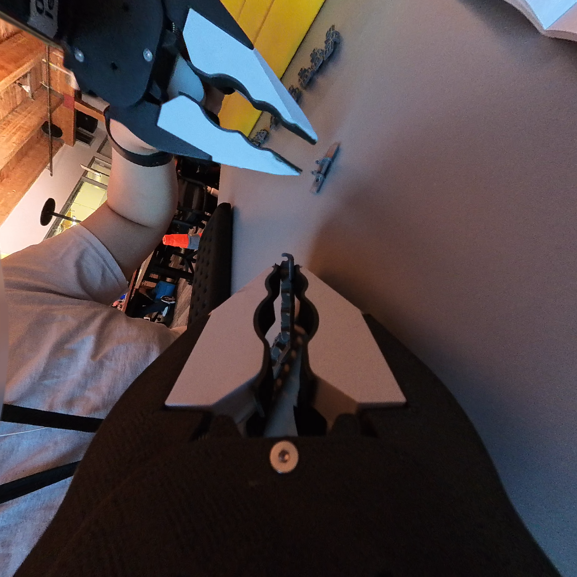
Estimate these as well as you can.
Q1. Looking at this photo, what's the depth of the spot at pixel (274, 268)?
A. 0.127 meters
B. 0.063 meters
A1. A

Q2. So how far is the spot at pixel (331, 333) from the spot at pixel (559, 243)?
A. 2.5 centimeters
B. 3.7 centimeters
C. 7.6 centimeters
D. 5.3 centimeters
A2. C

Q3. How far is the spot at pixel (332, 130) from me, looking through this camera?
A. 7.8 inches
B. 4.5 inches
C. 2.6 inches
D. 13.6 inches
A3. A

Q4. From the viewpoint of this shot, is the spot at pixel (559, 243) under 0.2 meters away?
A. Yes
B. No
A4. A

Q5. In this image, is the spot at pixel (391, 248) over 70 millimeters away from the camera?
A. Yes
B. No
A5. A

